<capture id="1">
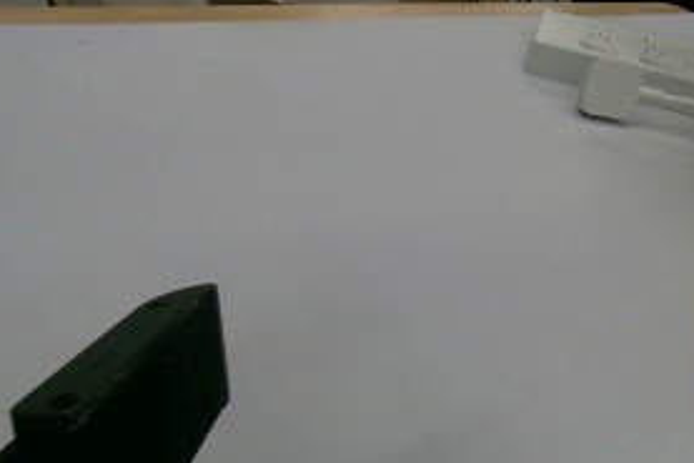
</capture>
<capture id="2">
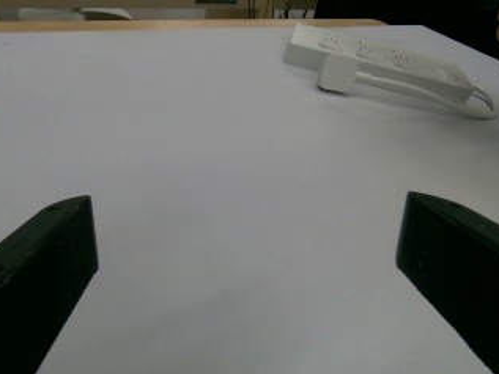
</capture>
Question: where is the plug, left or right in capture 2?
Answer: Right.

